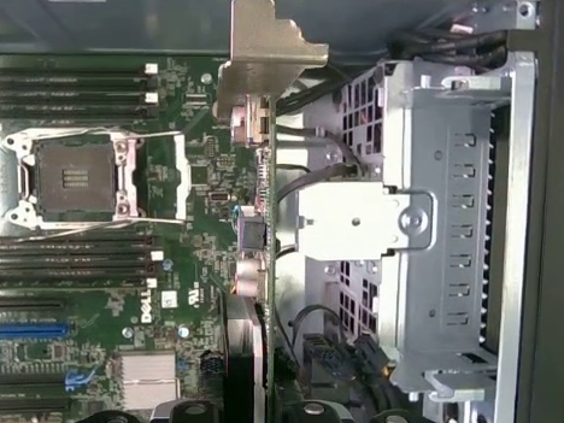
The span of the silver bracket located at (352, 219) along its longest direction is 0.084 metres.
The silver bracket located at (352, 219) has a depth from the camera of 0.293 metres.
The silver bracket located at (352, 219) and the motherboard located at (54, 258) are 0.221 metres apart.
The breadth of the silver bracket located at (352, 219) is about 0.048 metres.
